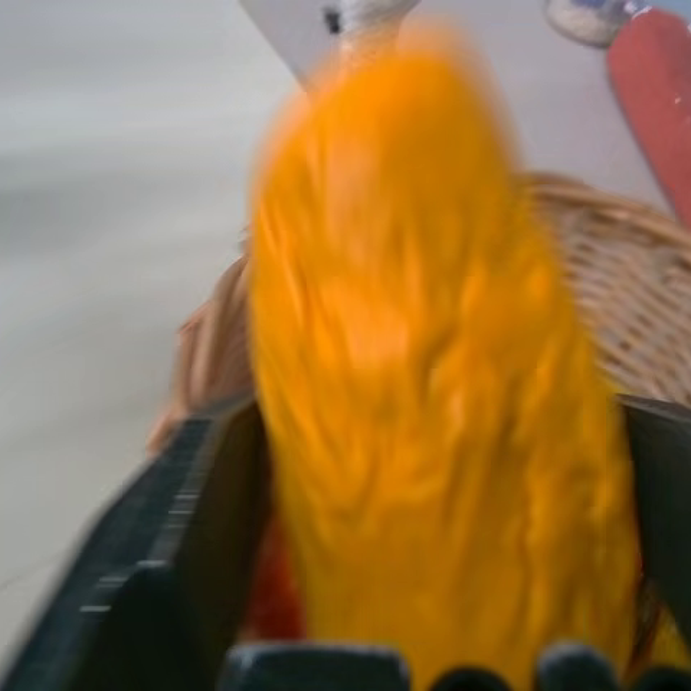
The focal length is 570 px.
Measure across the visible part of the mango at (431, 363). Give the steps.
True size ≈ 4.9 cm
Edges: (257, 386), (592, 342)
Size in the image = sqrt((592 - 257)^2 + (386 - 342)^2) = 338 px
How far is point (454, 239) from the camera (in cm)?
7.8
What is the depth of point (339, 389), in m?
0.076
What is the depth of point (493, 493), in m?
0.072
